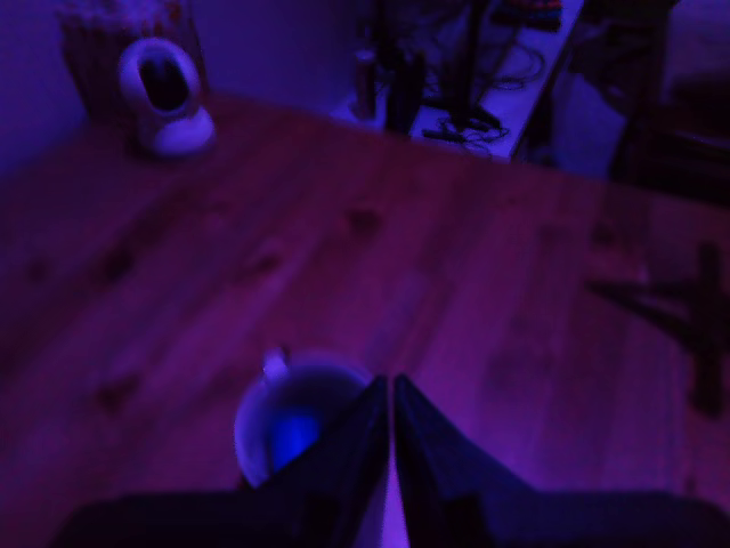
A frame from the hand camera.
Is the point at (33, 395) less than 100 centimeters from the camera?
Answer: yes
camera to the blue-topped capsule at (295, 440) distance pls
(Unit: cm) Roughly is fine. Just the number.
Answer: 30
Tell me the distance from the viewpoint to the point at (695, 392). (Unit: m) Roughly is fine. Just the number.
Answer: 0.38
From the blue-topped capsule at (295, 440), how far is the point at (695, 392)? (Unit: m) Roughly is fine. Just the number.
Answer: 0.29
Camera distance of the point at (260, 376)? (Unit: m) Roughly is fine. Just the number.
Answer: 0.40
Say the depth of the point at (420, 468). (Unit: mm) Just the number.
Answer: 85
